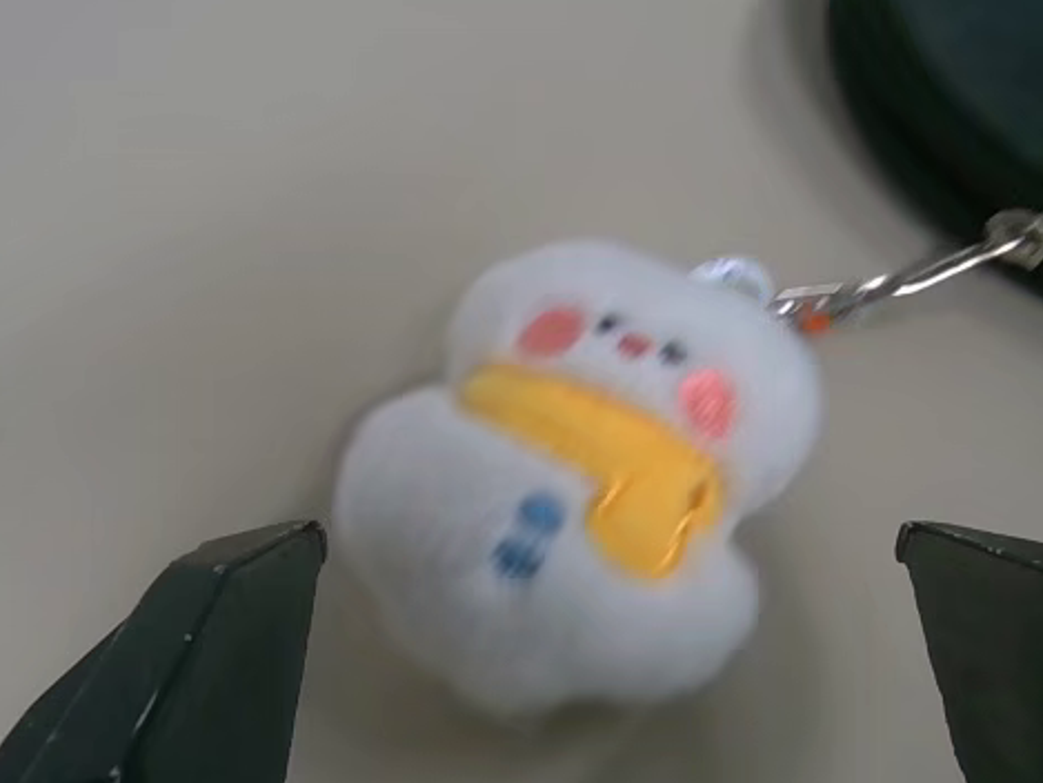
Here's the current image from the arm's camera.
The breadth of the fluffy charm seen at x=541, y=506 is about 5.2 cm.
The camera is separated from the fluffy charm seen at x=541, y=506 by 10.8 cm.
